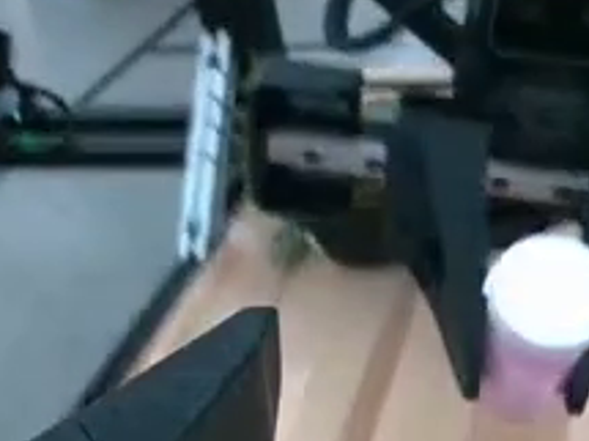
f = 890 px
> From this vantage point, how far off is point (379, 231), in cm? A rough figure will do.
The estimated depth of point (379, 231) from the camera is 51 cm.
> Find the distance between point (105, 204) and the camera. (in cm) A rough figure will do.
Along the camera's viewing axis, point (105, 204) is 243 cm out.
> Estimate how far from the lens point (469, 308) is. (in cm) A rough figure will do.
Point (469, 308) appears at a camera distance of 23 cm.
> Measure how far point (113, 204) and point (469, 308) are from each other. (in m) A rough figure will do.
A straight line from point (113, 204) to point (469, 308) would be 2.26 m long.
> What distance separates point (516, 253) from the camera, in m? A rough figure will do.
In this image, the depth of point (516, 253) is roughly 0.19 m.
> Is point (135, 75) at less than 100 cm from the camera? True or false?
false
